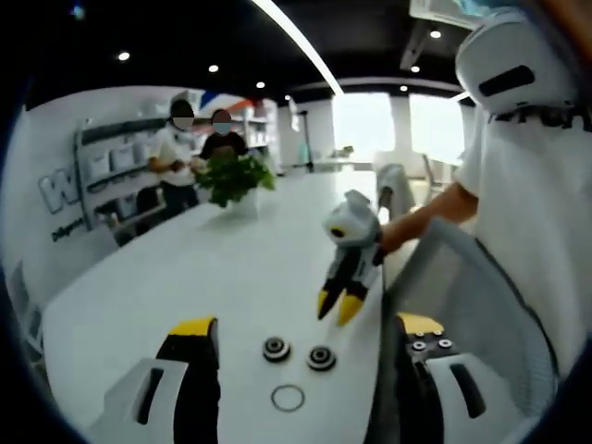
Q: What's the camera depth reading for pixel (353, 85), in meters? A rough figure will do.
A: 4.0 meters
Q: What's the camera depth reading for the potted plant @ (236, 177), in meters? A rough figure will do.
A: 0.8 meters
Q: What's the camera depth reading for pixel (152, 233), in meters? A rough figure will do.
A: 0.9 meters
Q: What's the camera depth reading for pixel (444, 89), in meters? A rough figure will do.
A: 3.1 meters
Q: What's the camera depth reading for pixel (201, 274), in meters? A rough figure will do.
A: 0.5 meters
